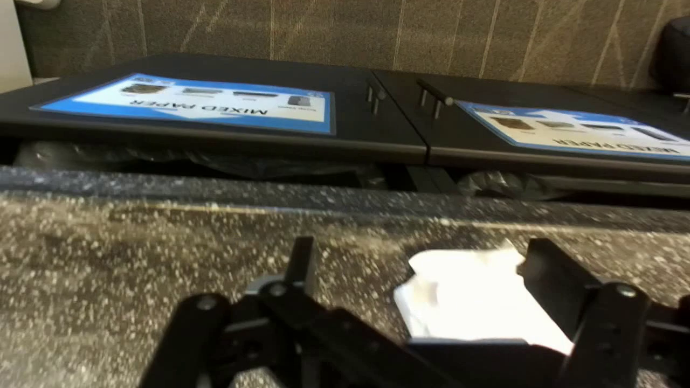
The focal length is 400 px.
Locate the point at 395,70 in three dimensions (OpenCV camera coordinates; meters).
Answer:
(0.126, -0.322, 1.009)

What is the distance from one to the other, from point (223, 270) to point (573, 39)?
3.559 feet

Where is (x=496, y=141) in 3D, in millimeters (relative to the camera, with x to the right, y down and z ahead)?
(160, -59, 424)

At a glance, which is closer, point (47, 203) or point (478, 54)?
point (47, 203)

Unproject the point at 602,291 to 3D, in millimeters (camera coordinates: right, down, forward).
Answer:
(75, 28, 116)

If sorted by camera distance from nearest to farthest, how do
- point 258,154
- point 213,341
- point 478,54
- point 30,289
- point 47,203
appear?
point 213,341, point 47,203, point 30,289, point 258,154, point 478,54

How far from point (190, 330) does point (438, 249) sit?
0.158 metres

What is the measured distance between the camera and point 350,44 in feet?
3.214

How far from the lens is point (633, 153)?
17.13 inches

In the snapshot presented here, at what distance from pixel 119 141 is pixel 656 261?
0.431 m

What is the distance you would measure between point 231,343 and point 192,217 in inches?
4.65

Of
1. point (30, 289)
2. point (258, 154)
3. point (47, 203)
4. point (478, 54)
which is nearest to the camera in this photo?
point (47, 203)

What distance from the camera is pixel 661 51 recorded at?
0.984m

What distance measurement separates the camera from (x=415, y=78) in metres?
0.846

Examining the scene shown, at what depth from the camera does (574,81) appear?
3.416 feet

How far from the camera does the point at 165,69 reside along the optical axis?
0.643m

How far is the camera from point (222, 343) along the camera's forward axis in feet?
0.323

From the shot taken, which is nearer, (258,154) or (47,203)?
(47,203)

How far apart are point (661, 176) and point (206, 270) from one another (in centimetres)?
45.3

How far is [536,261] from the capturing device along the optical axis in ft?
0.495

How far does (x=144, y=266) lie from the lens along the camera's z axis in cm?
22.3

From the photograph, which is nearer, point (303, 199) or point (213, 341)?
point (213, 341)

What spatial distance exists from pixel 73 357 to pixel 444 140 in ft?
1.174
